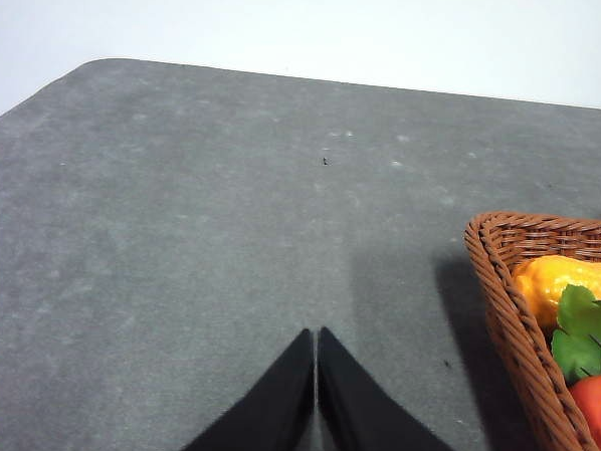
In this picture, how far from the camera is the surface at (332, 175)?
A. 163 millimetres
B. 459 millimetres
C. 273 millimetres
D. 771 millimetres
B
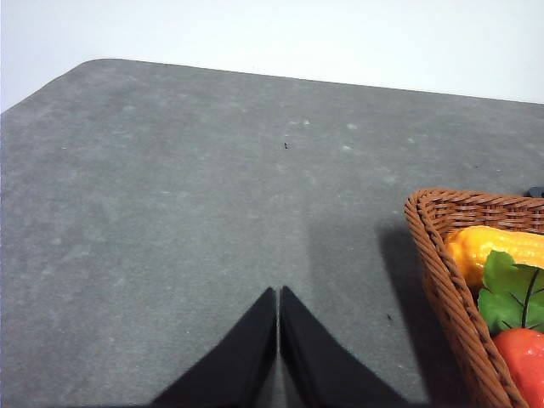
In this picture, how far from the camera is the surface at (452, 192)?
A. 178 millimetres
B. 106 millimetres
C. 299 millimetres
C
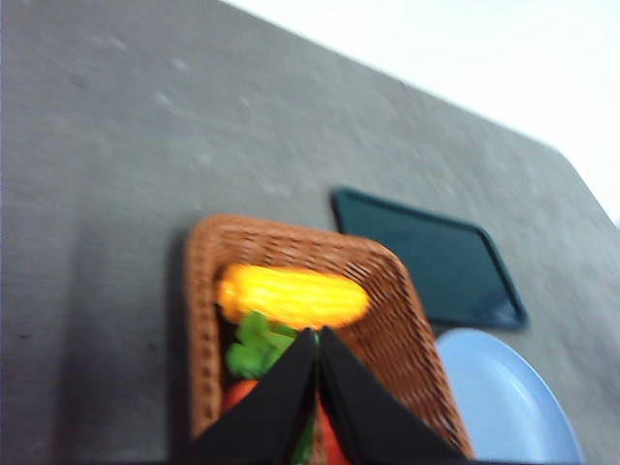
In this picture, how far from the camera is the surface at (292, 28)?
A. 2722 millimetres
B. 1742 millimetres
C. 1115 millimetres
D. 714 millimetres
D
